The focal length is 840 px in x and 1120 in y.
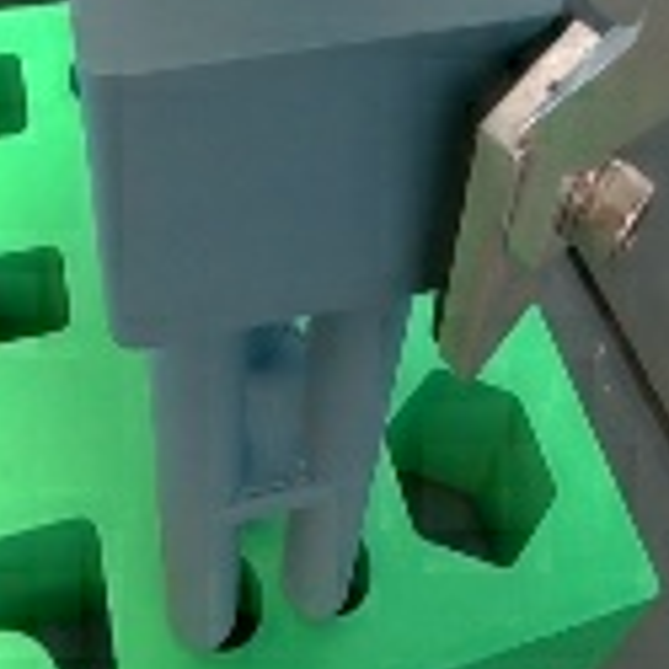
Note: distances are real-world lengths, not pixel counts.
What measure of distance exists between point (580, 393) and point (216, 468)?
0.713ft

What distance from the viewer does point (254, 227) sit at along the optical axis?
123 millimetres

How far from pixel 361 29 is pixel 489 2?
0.018m

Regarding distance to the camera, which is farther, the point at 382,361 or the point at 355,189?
the point at 382,361

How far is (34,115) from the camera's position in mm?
298

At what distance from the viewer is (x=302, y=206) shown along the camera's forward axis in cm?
12.3

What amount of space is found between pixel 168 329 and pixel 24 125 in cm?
20.0

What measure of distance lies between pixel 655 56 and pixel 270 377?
0.365 ft

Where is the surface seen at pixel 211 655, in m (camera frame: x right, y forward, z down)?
(-0.033, 0.219, 0.063)

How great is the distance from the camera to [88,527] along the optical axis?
0.233 m

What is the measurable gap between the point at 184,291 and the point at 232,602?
3.71 inches

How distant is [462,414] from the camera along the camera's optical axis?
0.935 ft

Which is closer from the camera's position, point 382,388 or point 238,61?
point 238,61

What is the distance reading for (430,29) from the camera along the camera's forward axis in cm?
11.0

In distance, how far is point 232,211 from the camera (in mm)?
120

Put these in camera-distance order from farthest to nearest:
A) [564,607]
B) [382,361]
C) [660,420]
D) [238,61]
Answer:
1. [660,420]
2. [564,607]
3. [382,361]
4. [238,61]

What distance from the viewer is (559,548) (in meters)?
0.252

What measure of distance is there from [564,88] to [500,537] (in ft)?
0.680

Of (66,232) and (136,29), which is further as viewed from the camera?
(66,232)

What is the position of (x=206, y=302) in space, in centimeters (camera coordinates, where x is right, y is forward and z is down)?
(-2.0, 13.0, -0.4)

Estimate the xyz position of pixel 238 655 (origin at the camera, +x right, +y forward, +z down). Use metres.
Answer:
(-0.026, 0.220, 0.063)

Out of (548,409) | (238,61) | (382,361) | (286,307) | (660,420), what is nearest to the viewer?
(238,61)

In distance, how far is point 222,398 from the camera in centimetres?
15.3
